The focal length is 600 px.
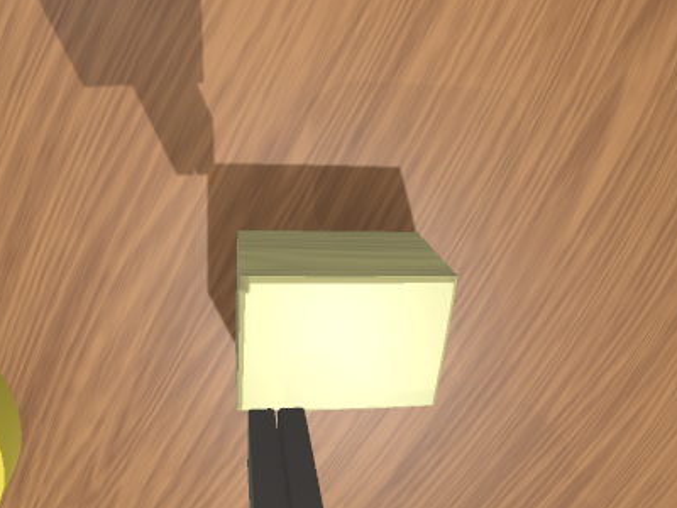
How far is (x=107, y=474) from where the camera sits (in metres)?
0.221

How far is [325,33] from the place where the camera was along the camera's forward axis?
17.7cm

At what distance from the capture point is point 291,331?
0.163m

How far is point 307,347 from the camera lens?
0.544 feet

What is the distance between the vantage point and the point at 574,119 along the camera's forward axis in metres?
0.202

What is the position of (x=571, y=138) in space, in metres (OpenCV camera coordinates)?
(0.086, -0.041, 0.204)

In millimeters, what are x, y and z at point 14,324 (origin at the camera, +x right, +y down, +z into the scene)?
(-116, 26, 191)

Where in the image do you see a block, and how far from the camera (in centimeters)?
[339,319], 16.4 centimeters

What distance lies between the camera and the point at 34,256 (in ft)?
0.603

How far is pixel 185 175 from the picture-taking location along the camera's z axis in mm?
184

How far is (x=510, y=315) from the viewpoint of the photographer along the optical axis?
0.738 ft
